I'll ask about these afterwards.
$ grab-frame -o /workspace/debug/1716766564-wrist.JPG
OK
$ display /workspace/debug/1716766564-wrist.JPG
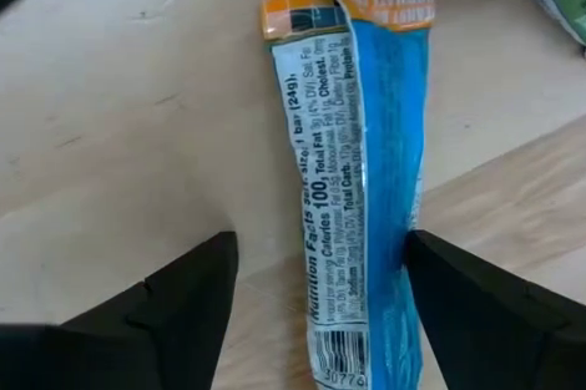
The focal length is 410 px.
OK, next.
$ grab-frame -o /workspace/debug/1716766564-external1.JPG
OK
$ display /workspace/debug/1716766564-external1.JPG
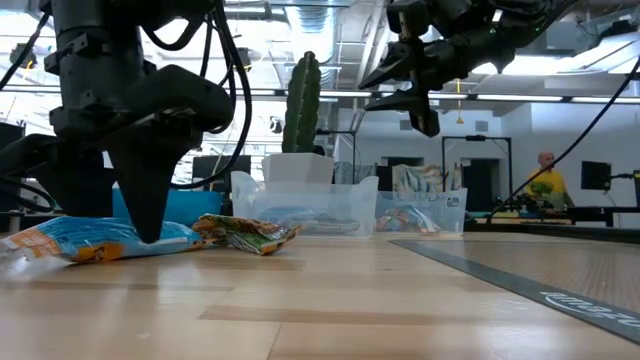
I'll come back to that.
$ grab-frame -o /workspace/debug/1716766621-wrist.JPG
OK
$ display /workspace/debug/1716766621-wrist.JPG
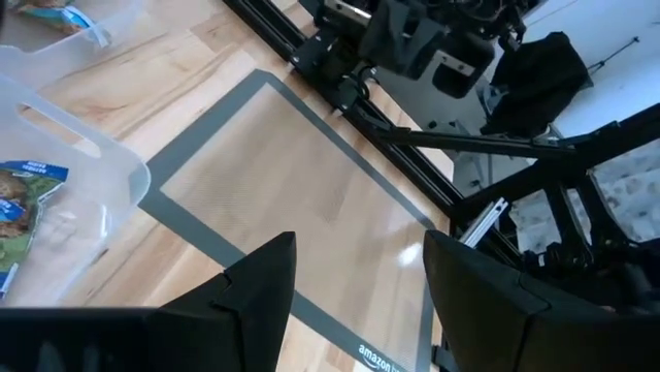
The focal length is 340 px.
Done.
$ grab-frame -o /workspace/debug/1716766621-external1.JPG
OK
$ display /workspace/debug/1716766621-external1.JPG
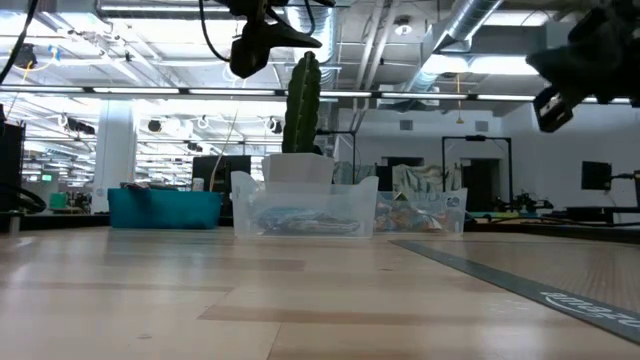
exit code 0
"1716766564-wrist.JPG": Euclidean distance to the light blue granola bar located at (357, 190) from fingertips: 25 mm
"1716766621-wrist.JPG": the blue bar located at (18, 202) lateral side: left
